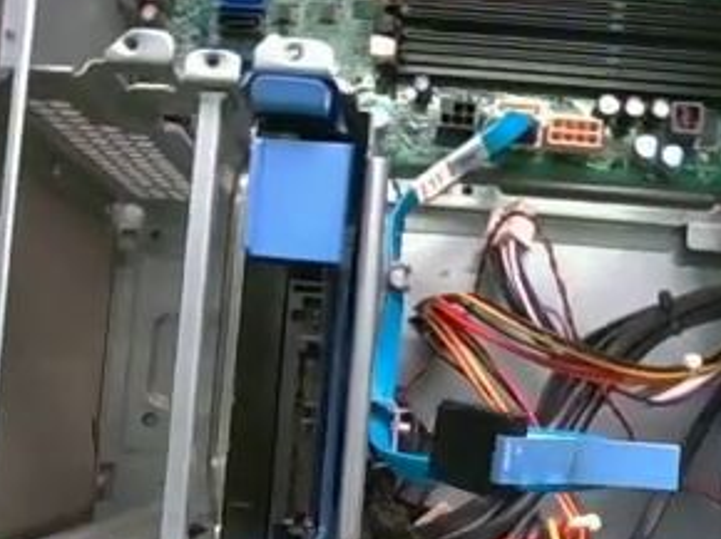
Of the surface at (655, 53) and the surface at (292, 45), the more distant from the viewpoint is the surface at (655, 53).
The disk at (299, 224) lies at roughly 21.9 centimetres from the camera.
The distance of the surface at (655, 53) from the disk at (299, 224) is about 19.4 centimetres.
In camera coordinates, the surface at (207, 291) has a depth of 22.1 centimetres.
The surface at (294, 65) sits 22.1 centimetres from the camera.
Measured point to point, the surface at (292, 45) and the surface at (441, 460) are 10.5 centimetres apart.
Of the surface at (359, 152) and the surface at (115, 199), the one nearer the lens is the surface at (359, 152).
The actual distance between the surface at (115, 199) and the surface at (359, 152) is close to 15.9 centimetres.
